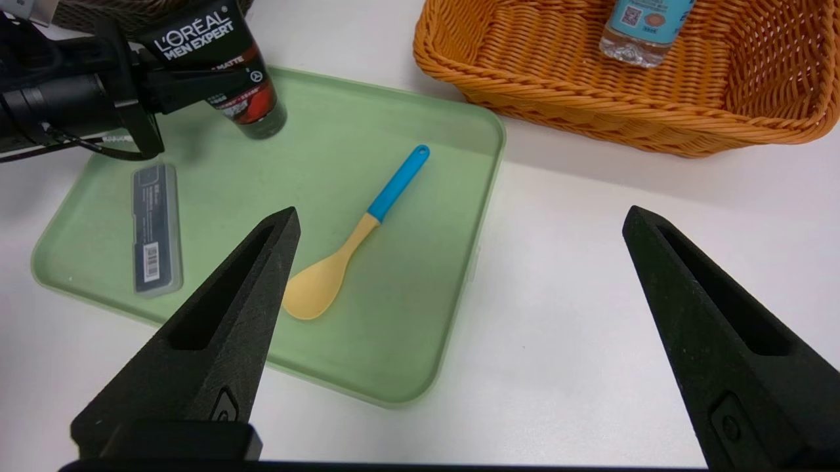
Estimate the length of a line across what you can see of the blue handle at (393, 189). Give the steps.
Actual size ≈ 7.8 cm
Edge pixels: (374, 217), (425, 145)
Apparent size = √((425 − 374)² + (217 − 145)²) = 88 px
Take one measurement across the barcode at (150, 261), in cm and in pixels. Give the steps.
Actual size ≈ 3.4 cm
Edge pixels: (150, 243), (152, 281)
Apparent size = √((152 − 150)² + (281 − 243)²) = 38 px
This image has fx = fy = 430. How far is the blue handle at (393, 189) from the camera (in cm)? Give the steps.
Depth = focal length × actual size ÷ apparent size = 430 × 7.8 ÷ 88 = 38.1 cm
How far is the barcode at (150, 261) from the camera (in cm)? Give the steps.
Depth = focal length × actual size ÷ apparent size = 430 × 3.4 ÷ 38 = 38.5 cm
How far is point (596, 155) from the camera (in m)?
0.375
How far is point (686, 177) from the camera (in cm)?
36.0
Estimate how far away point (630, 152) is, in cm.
37.4
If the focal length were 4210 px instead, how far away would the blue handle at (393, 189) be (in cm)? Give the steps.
Depth = focal length × actual size ÷ apparent size = 4210 × 7.8 ÷ 88 = 373.2 cm
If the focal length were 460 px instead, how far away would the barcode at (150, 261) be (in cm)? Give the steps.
Depth = focal length × actual size ÷ apparent size = 460 × 3.4 ÷ 38 = 41.2 cm
